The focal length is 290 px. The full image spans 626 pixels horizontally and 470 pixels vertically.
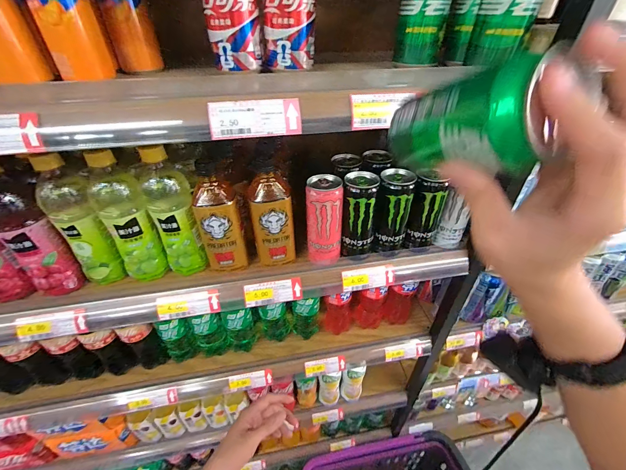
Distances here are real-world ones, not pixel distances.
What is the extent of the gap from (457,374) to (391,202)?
737 mm

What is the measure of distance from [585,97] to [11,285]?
64.8cm

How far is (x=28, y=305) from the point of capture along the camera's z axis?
0.43m

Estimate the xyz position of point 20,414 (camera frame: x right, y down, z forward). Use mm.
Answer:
(-581, 356, 567)

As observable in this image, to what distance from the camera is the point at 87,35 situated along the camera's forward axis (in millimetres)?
323

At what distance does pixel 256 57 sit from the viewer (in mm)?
368

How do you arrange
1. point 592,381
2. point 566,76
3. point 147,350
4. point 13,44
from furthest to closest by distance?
point 147,350 → point 13,44 → point 592,381 → point 566,76

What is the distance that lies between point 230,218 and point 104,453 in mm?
806

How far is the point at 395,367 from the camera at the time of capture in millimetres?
877

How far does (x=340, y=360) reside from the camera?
0.66 meters

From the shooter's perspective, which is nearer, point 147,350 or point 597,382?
point 597,382

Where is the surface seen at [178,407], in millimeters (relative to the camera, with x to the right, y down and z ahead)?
(-347, 445, 736)

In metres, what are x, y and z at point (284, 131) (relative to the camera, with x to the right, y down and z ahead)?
(-0.030, -0.112, 0.310)

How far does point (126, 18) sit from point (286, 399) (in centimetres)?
62.8

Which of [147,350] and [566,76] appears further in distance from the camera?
[147,350]

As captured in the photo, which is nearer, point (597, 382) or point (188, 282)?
point (597, 382)

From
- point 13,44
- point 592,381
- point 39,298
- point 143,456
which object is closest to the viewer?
point 592,381

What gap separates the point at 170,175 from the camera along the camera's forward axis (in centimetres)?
41.5

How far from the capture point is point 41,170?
0.35m

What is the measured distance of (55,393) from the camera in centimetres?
60.7

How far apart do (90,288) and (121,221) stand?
0.456ft

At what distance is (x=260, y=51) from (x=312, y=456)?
1235 mm

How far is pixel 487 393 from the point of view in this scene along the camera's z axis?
42.92 inches
